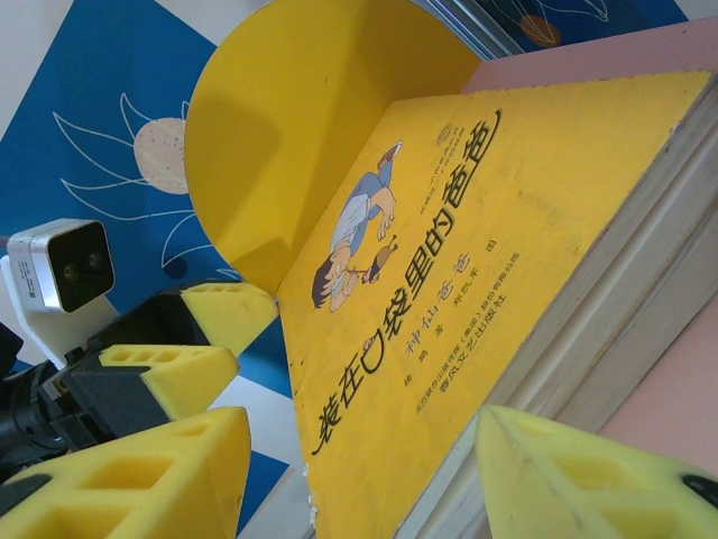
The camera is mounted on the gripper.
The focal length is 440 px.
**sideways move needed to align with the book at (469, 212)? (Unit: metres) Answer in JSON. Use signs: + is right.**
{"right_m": 0.032}

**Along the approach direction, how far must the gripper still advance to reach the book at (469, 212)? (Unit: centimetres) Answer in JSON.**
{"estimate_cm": 5.7}

